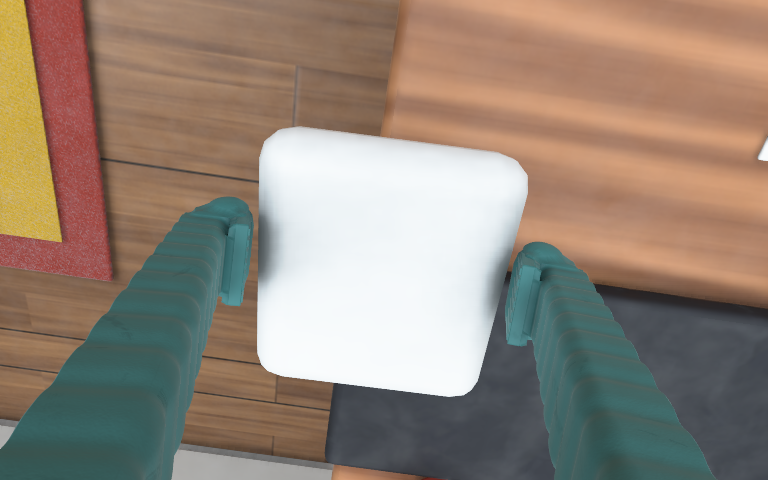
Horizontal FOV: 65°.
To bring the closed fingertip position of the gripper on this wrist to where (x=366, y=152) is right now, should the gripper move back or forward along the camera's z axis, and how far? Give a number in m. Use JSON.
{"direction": "back", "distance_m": 0.031}

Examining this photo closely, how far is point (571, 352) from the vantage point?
0.174m

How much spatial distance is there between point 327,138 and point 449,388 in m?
0.154

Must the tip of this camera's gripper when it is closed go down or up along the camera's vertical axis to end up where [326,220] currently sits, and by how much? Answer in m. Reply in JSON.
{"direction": "up", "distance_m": 0.023}

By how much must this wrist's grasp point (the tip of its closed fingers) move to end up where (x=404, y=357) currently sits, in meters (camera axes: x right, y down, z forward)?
(0.013, 0.049, 0.020)

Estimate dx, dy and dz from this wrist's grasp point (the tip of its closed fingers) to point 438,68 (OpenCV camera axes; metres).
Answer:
(0.039, -0.132, 0.109)

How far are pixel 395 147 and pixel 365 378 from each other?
13.3 centimetres

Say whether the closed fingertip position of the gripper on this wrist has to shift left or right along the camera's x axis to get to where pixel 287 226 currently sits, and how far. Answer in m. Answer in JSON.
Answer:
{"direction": "left", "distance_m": 0.044}

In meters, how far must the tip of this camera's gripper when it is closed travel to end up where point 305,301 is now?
0.043

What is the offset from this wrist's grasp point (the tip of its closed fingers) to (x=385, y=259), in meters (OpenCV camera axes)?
(0.002, -0.004, -0.011)

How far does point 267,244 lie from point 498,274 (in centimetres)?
11.5

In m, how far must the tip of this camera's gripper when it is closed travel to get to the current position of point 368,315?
0.027

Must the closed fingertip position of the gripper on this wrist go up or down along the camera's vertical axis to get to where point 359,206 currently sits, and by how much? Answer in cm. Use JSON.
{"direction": "up", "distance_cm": 2.9}

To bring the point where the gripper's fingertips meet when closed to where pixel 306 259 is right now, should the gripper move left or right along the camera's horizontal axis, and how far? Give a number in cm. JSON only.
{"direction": "left", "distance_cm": 3.7}

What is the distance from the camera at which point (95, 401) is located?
103 mm

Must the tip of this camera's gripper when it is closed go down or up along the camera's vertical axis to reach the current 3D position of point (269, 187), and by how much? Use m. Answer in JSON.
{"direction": "up", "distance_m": 0.038}

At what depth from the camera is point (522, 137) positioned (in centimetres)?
43.3

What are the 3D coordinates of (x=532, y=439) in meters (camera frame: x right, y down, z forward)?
(0.136, 0.183, 0.549)

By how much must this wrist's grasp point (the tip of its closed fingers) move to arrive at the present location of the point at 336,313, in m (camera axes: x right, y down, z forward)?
(-0.023, 0.024, 0.007)

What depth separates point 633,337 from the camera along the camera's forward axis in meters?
0.485
